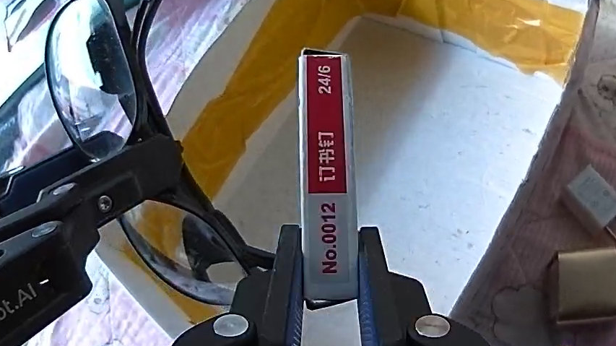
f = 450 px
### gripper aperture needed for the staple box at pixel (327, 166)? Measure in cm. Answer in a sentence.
That'd be about 1.4 cm.

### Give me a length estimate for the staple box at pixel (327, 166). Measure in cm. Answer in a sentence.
It's 6.9 cm long.

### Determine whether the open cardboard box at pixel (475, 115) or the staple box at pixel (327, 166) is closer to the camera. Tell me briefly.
the staple box

